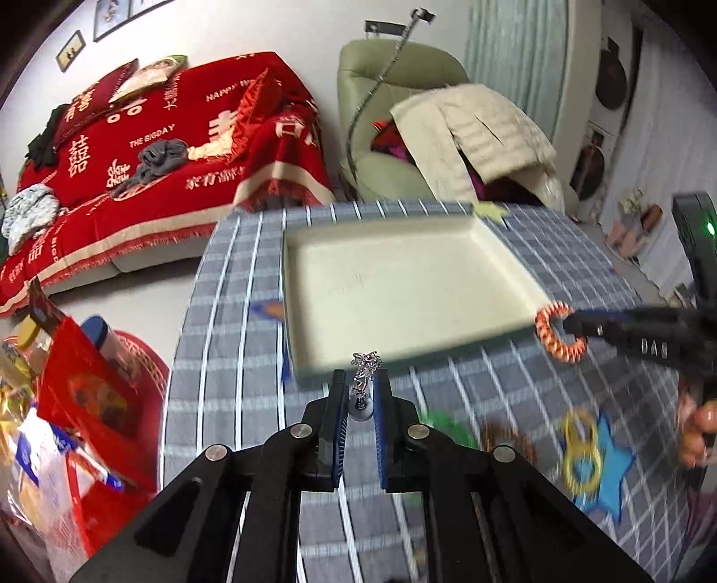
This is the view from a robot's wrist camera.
depth of point (x=357, y=71): 88 cm
point (x=512, y=155) distance to camera: 57 cm
point (x=239, y=380) range from camera: 23 cm
distance point (x=492, y=91) to point (x=512, y=155): 42 cm
estimated depth of point (x=492, y=91): 69 cm
point (x=441, y=471) distance from point (x=239, y=380): 22 cm
